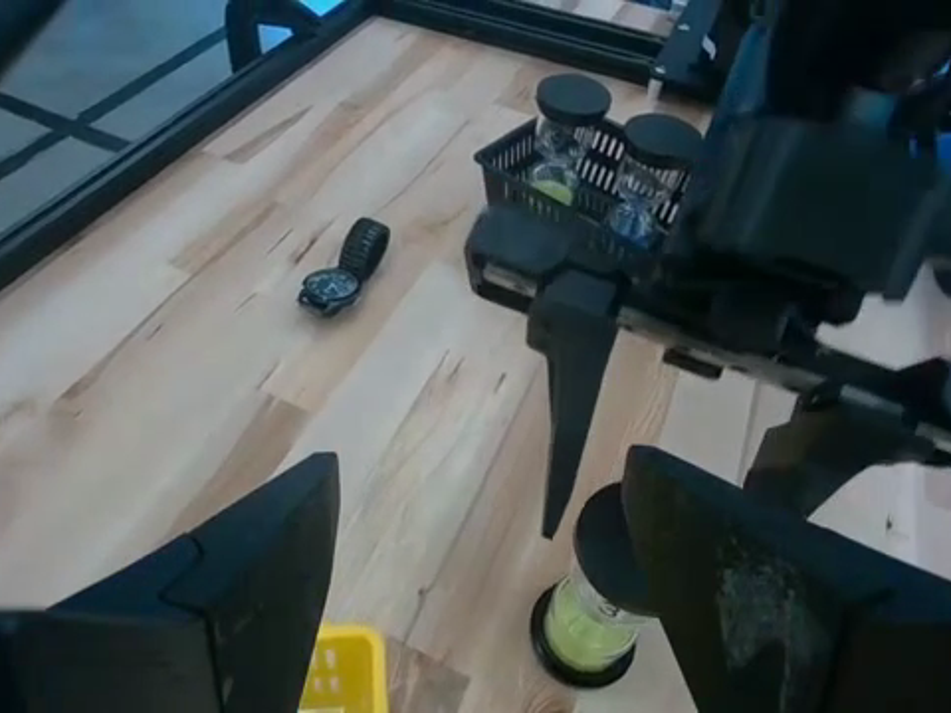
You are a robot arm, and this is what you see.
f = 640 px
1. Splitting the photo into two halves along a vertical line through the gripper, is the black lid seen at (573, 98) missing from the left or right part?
left
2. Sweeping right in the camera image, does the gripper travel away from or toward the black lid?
toward
